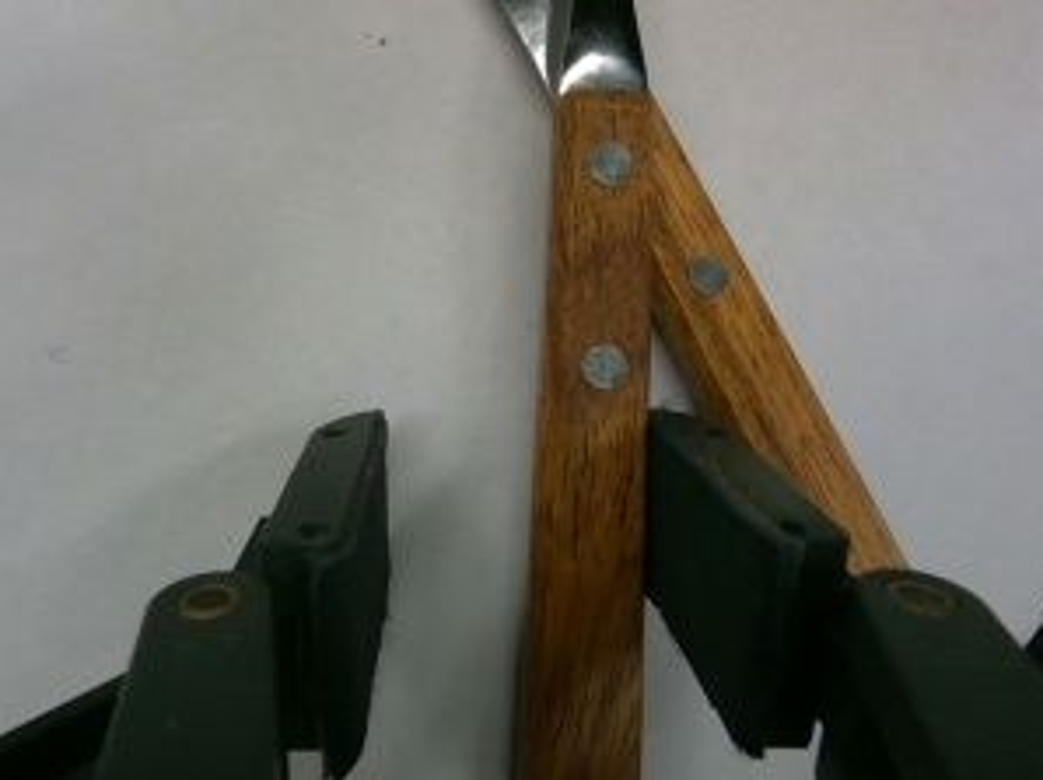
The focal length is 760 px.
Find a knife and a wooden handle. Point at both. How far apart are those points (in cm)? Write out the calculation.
Knife: at (649, 267), depth ≈ 9.0 cm
Wooden handle: at (582, 645), depth ≈ 9.0 cm
Offset in the image plane ≈ 4.5 cm
Depth offset = 9.0 - 9.0 = 0.0 cm
Straight-line distance = sqrt(offset in the image plane^2 + depth offset^2) = sqrt(4.5^2 + 0.0^2) = 4.5 cm
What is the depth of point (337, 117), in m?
0.120
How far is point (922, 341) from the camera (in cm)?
12.4
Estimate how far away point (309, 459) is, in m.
0.086
